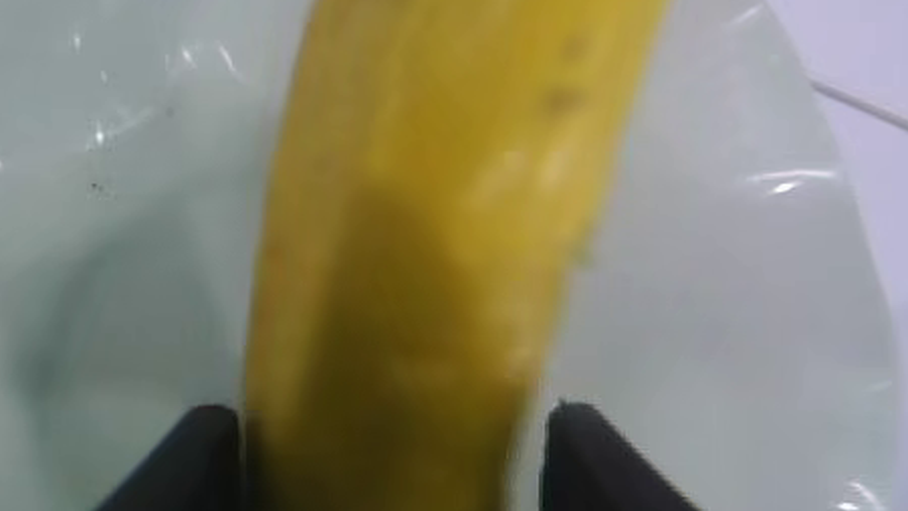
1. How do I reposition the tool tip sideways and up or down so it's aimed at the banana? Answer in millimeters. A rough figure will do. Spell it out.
right: eight millimetres and up: fifty-eight millimetres
